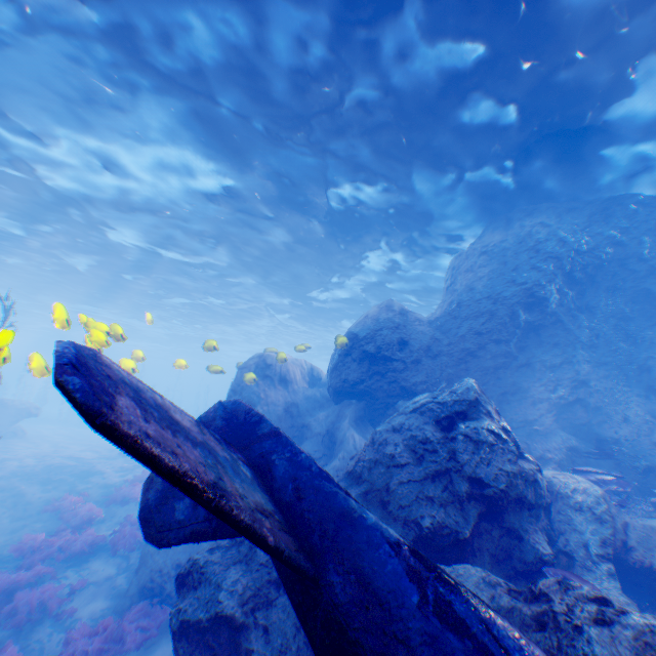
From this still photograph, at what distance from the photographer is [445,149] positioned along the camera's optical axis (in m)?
10.6

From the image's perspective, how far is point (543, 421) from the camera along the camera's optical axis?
1064 cm

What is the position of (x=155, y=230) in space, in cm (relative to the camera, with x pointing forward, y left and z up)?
(1750, 921, 522)

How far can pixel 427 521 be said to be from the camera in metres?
5.15

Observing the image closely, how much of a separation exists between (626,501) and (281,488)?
31.8 ft

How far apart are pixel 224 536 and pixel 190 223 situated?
53.1ft

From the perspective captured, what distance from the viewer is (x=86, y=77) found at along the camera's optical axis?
9273mm

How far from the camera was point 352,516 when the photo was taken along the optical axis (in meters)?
3.12

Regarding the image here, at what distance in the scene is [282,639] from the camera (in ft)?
14.1

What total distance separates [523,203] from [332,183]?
24.5ft

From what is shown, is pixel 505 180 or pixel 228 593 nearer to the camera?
pixel 228 593

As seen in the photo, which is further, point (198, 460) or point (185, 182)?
point (185, 182)

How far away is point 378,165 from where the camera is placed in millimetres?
11539

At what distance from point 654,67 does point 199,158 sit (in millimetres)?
13105

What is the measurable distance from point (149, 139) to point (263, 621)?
13.6m

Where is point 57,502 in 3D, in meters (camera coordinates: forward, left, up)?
(14.29, 11.77, -7.61)

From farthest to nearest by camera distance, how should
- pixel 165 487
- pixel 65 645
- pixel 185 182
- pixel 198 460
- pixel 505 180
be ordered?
pixel 185 182 → pixel 505 180 → pixel 65 645 → pixel 165 487 → pixel 198 460

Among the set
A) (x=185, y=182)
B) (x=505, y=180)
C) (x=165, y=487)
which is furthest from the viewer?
(x=185, y=182)

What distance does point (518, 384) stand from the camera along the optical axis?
11258 millimetres

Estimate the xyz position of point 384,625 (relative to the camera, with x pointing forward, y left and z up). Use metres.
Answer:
(2.40, -0.42, -2.18)

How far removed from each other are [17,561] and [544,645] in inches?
602

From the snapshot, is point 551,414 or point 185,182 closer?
point 551,414

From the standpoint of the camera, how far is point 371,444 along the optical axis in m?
6.73
